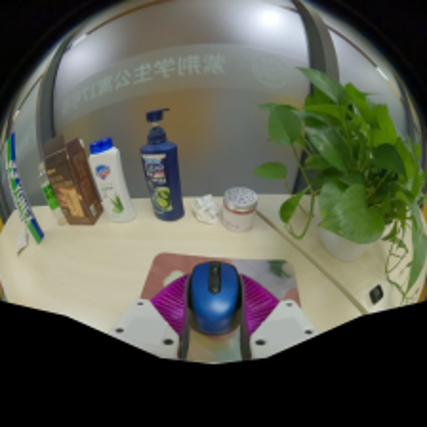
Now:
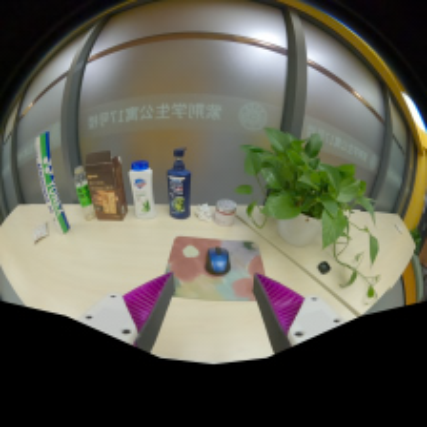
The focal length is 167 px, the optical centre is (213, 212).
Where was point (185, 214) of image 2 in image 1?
[175, 214]
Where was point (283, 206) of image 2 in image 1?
[358, 210]
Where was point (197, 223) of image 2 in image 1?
[195, 228]
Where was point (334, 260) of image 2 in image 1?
[386, 279]
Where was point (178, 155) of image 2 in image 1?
[154, 119]
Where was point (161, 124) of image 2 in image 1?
[141, 89]
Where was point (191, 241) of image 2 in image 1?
[180, 262]
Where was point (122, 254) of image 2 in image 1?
[84, 279]
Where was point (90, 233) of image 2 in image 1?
[59, 244]
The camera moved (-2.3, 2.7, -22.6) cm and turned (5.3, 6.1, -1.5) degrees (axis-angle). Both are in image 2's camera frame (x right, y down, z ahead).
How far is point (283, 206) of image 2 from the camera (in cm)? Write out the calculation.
Match in image 1: (358, 210)
Lens distortion: too large to triangulate
Depth by eye: about 36.0 cm
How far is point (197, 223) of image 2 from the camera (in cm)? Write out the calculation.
Match in image 1: (195, 228)
Lens distortion: small
Corrected for the turn = (195, 228) rotated by (-5.3, -6.1, 1.5) degrees = (176, 243)
Shift in x = 176 - 197 = -21 px
Pixels from centre = 176 - 213 = -37 px
Depth = (focal length * move right - pixels from centre * move ahead) / shift = (167 * (-2.3) - (-37) * (-22.6)) / (-21) = (-384.1 - 836.2) / (-21) = -1220.3 / (-21) = 58.1 cm
